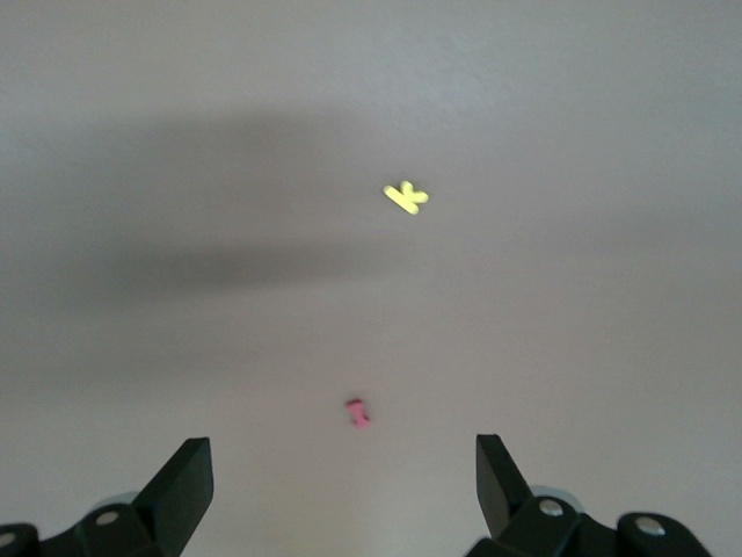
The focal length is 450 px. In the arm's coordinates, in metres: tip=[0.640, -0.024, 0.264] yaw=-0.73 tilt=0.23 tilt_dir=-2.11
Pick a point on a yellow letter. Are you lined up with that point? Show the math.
Yellow letter: at (405, 197)
Going straight down, the gripper lands at: (345, 247)
Gap right in the picture ≈ 0.054 m
Gap up in the picture ≈ 0.046 m
Picture right, in the arm's axes = (cos(yaw), sin(yaw)) = (cos(-0.73), sin(-0.73)) = (0.745, -0.667)
Picture up, in the arm's axes = (-sin(yaw), cos(yaw)) = (0.667, 0.745)
Move = gap right * picture right + gap up * picture up = 0.054 * (0.745, -0.667) + 0.046 * (0.667, 0.745) = (0.071, -0.002) m
New position = tip + move = (0.640, -0.024) + (0.071, -0.002) = (0.711, -0.026) m
Length of the move = sqrt(0.071^2 + (-0.002)^2) = 0.071 m
Lined up (within 0.02 m)? 0.071 >= 0.02, so no
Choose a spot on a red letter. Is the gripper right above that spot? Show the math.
Red letter: at (358, 413)
Going straight down, the gripper lands at: (345, 247)
Gap right in the picture ≈ 0.008 m
Gap up in the picture ≈ -0.182 m
Picture right, in the arm's axes = (cos(yaw), sin(yaw)) = (cos(-0.73), sin(-0.73)) = (0.745, -0.667)
Picture up, in the arm's axes = (-sin(yaw), cos(yaw)) = (0.667, 0.745)
Move = gap right * picture right + gap up * picture up = 0.008 * (0.745, -0.667) + (-0.182) * (0.667, 0.745) = (-0.115, -0.141) m
New position = tip + move = (0.640, -0.024) + (-0.115, -0.141) = (0.525, -0.165) m
Length of the move = sqrt((-0.115)^2 + (-0.141)^2) = 0.182 m
Lined up (within 0.02 m)? 0.182 >= 0.02, so no
